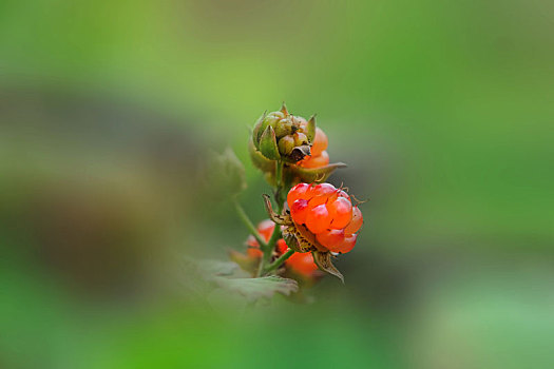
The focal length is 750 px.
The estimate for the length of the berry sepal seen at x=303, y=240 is eighteen millimetres.
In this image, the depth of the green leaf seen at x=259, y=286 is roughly one hundred thirteen millimetres.
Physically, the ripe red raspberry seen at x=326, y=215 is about thirteen millimetres in length.
